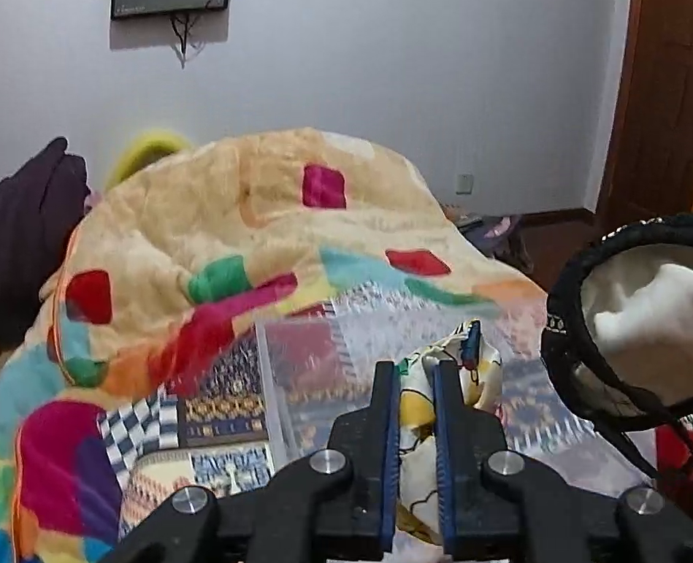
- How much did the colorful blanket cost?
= Can't tell from the photo
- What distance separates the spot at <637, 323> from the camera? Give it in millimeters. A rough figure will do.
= 144
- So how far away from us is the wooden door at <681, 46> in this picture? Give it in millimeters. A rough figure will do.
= 1401
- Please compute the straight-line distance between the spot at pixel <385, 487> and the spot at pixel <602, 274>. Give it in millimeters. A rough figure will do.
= 132
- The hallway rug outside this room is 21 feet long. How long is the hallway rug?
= 21 feet
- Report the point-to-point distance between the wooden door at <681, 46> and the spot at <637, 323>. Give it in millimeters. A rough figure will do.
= 2155
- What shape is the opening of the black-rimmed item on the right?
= Roughly round
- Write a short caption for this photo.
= A black gripper holds a patterned piece of fabric over a bed with a colorful blanket.
